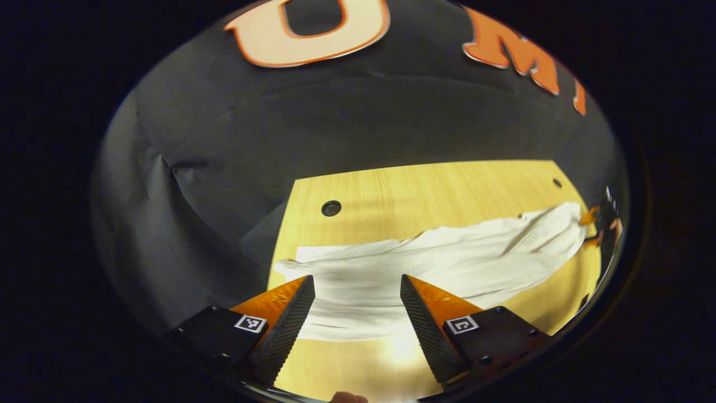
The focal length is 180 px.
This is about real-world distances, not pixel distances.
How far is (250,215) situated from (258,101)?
15.74 inches

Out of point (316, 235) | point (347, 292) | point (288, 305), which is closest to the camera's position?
point (288, 305)

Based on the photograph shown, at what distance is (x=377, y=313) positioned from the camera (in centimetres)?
28.7

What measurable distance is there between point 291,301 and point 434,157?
56.5cm

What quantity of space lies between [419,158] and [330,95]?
34.2 centimetres

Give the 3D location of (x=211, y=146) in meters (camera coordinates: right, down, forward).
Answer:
(-0.373, -0.169, 0.324)

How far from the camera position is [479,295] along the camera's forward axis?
258 mm

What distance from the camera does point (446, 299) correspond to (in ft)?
0.313

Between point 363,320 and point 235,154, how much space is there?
538 mm

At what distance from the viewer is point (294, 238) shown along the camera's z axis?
0.455 metres

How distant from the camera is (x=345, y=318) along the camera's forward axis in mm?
286

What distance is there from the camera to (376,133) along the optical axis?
1.411 ft

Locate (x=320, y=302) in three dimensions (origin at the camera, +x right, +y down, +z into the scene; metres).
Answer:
(-0.075, 0.231, 0.318)

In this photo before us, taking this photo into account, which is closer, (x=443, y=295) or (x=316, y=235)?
(x=443, y=295)

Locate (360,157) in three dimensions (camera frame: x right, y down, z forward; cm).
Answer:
(1.1, -16.1, 51.3)

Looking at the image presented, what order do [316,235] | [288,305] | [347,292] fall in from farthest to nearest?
[316,235] → [347,292] → [288,305]

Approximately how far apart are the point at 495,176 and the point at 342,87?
55.1 cm

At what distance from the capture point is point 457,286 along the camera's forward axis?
28.6 centimetres

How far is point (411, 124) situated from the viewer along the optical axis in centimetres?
40.0

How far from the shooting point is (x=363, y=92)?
317 mm

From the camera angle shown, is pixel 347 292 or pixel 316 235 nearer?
pixel 347 292

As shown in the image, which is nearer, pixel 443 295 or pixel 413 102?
pixel 443 295

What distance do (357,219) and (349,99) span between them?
33.2 centimetres
